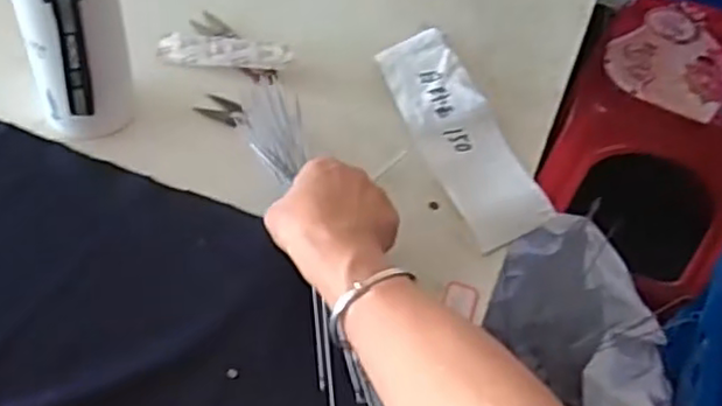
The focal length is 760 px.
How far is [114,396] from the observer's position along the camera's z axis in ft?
1.617

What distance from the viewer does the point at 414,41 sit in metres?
0.739

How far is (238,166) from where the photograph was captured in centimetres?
60.8

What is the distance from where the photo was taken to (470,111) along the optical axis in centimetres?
67.3

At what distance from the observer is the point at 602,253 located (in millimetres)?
895

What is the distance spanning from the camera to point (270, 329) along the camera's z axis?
1.723 feet

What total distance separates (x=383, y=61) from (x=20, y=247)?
1.176ft

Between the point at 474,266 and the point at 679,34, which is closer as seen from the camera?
the point at 474,266

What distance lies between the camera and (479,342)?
362 mm

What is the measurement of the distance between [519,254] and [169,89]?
0.426 meters

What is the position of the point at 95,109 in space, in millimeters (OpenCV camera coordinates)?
(-218, -77, 607)

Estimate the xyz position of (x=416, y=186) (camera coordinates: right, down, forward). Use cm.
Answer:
(4.5, -1.5, 63.8)

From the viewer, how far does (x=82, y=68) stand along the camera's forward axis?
55.8 centimetres

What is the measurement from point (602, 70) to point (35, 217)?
0.837 m

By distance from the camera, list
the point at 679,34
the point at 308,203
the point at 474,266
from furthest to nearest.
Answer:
the point at 679,34 > the point at 474,266 > the point at 308,203

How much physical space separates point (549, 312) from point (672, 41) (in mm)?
520

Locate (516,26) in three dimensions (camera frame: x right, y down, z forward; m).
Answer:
(0.161, -0.187, 0.804)

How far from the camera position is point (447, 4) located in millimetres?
796

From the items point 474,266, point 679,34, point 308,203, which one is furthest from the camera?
point 679,34

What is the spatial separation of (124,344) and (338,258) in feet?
0.592

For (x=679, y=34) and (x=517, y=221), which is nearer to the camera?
(x=517, y=221)

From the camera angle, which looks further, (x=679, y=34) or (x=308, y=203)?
(x=679, y=34)

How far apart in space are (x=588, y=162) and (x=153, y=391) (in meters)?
0.857
